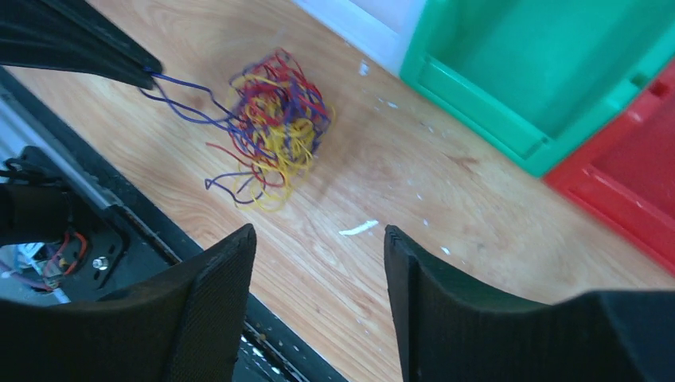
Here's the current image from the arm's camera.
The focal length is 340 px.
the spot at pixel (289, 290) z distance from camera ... 30.7 centimetres
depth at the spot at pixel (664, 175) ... 22.5 centimetres
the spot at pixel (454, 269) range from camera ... 9.7 centimetres
